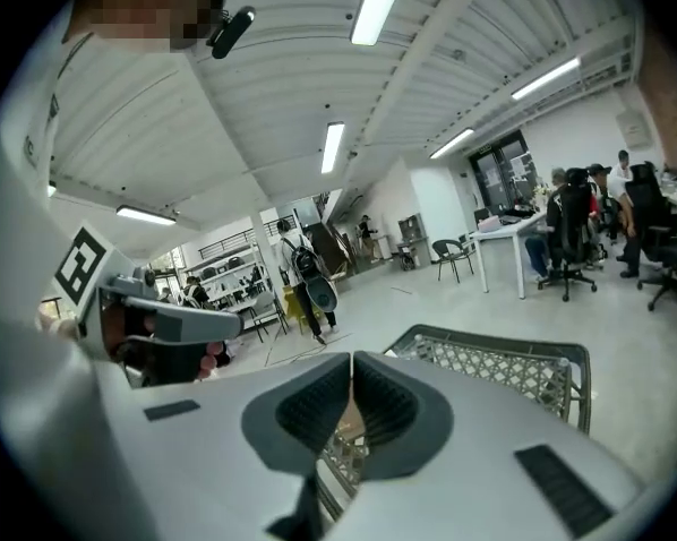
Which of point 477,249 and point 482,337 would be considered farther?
point 477,249

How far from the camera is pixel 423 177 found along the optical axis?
3559 mm

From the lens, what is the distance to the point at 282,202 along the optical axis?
13.067 feet

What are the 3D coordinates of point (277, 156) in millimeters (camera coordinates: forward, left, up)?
(2481, 1040, 1894)

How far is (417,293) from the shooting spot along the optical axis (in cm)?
259.8

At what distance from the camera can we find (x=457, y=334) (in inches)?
19.85

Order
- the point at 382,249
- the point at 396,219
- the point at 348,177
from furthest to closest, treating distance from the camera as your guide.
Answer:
1. the point at 382,249
2. the point at 396,219
3. the point at 348,177

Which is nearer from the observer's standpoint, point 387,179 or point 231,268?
point 231,268

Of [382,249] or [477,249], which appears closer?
[477,249]

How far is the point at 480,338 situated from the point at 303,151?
328.3 centimetres

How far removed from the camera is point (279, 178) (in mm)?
3181

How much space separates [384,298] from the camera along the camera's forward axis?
9.651 ft

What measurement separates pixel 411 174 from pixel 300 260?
3.42 metres

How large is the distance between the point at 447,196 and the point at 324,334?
4.35 meters

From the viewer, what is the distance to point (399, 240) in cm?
478.9

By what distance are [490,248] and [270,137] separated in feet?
15.89

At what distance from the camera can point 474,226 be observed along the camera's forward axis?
3.86 metres

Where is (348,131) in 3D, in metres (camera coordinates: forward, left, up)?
(2.327, -0.123, 2.270)

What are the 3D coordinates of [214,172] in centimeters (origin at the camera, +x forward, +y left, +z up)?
(206.4, 188.3, 144.8)

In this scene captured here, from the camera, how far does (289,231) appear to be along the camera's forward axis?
216.8 cm

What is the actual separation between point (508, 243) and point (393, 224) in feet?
10.14

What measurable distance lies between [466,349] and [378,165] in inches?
175.39

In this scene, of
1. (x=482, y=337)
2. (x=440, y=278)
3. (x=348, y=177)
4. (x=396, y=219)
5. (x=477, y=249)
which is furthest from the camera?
(x=396, y=219)
